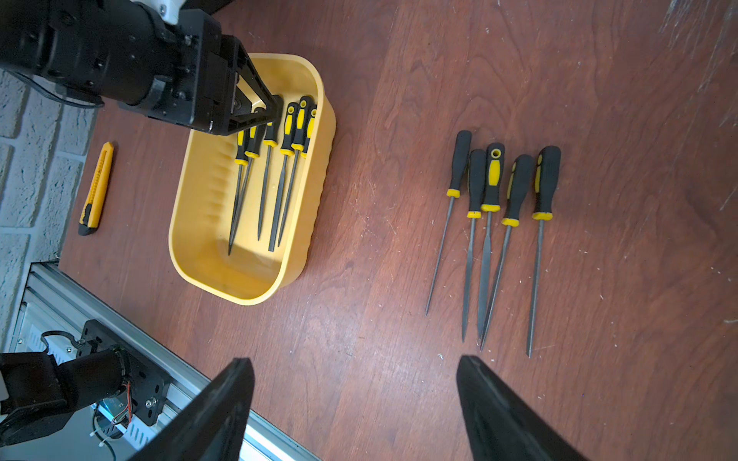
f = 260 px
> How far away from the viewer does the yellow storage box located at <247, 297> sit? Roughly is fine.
10 in from the camera.
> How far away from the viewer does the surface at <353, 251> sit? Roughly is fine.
12 in from the camera.
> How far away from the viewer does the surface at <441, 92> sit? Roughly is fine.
11 in from the camera.
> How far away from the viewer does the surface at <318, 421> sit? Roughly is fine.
12 in from the camera.
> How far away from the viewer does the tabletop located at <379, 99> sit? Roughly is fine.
12 in from the camera.
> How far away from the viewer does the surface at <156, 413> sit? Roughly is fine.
14 in from the camera.
